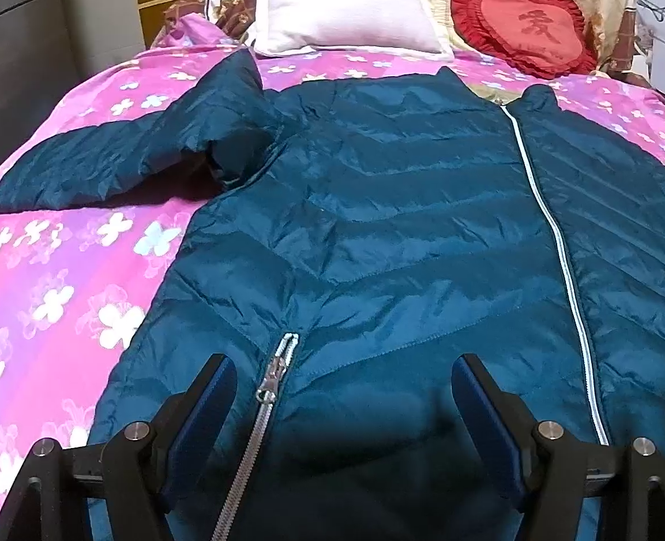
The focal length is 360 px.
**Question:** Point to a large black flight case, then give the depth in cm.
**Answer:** No large black flight case in view.

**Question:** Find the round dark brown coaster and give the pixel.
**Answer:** Round dark brown coaster not found.

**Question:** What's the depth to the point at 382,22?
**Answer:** 59.0 cm.

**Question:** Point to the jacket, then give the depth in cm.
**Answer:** 402,224, 23.1 cm

